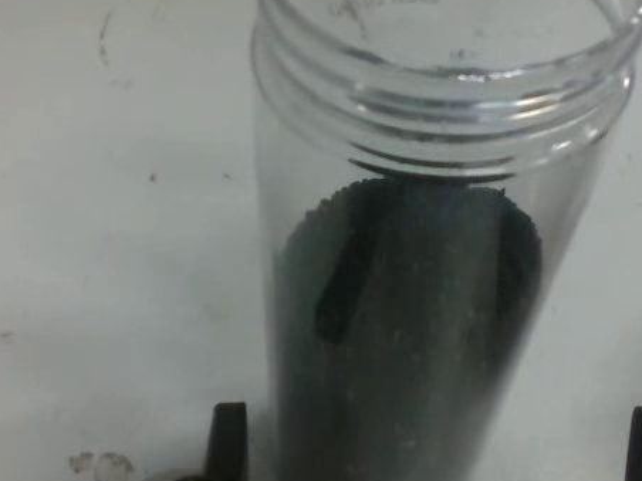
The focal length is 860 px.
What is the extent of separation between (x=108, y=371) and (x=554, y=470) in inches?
5.90

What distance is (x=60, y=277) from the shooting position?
31.6cm

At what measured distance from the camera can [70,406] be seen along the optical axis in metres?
0.282

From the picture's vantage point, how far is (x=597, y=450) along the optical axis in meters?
0.276

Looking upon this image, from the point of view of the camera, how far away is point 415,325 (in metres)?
0.167

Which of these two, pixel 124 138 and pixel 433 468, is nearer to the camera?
pixel 433 468

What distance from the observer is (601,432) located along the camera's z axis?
0.280m

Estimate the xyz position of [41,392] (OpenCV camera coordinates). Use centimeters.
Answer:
(-9.4, 5.1, 28.5)

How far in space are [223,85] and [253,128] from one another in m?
0.031

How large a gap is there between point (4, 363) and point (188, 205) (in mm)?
93

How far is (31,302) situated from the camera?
309 mm

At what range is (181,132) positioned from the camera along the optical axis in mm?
367

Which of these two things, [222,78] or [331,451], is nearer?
[331,451]

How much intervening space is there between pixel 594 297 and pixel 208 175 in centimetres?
15.7

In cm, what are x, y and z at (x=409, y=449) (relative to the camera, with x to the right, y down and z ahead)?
(2.1, 5.0, 20.3)

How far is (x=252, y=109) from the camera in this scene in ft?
1.237

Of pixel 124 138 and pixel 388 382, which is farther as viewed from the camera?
pixel 124 138
